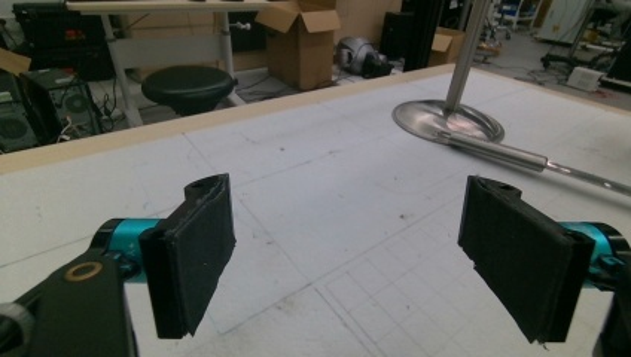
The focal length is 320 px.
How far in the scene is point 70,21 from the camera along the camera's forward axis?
6.596ft

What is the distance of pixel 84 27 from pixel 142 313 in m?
2.537

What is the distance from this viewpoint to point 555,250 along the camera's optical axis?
6.3cm

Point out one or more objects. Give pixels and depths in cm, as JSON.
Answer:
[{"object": "stand", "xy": [448, 119], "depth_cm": 43.7}]

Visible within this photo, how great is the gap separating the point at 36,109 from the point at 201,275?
1601 mm

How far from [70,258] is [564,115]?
64.0 centimetres

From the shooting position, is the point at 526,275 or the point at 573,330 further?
the point at 573,330

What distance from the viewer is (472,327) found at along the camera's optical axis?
19.0 centimetres

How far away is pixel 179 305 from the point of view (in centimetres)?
6.7

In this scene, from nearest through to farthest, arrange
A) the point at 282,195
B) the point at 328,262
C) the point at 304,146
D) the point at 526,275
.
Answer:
the point at 526,275 < the point at 328,262 < the point at 282,195 < the point at 304,146

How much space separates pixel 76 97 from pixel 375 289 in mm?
1529

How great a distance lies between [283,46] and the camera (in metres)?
2.167

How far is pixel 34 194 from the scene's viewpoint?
26.9cm

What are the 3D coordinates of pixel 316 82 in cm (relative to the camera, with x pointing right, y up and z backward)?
(1.6, 65.4, -221.5)

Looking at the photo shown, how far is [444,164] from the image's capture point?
13.77 inches

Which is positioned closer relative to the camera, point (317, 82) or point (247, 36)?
point (317, 82)

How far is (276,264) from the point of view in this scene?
0.726 ft

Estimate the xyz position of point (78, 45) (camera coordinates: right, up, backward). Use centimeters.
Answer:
(-153.4, 86.1, -207.7)
